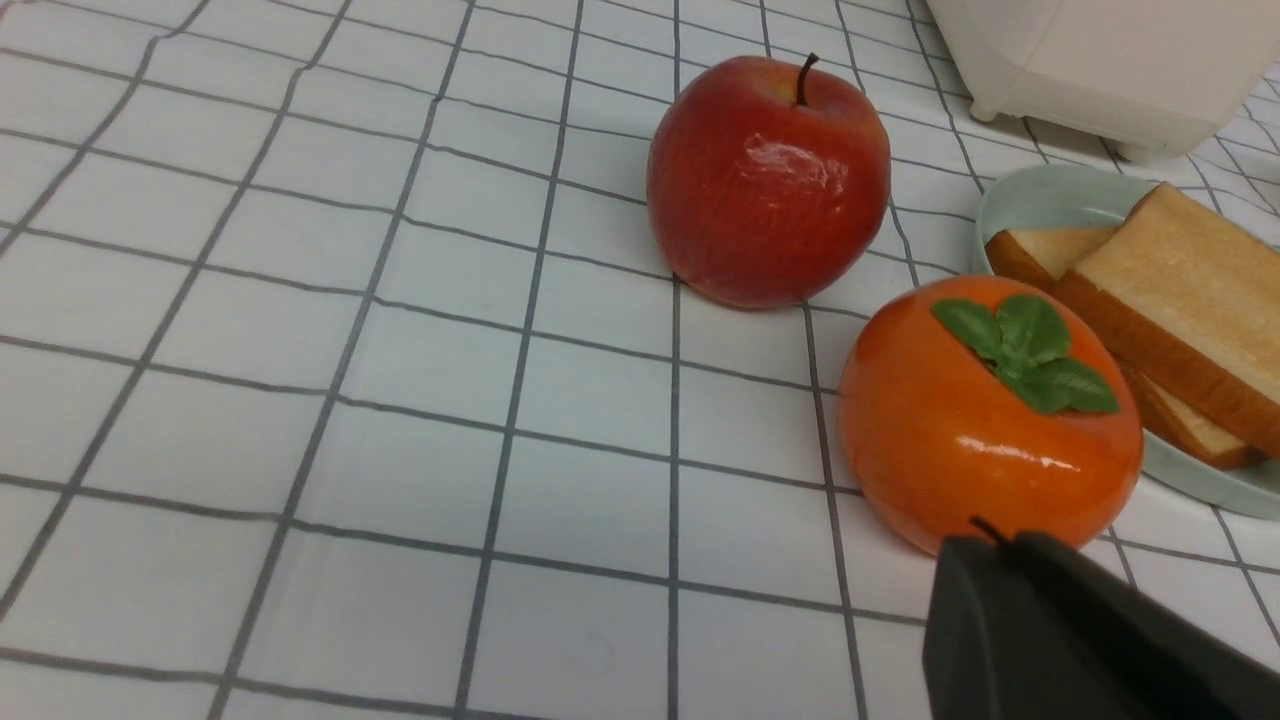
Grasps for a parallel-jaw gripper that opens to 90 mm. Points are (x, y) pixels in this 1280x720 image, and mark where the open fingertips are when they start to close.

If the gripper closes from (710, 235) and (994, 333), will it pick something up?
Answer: No

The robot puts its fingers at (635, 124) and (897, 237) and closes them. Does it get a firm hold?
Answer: Yes

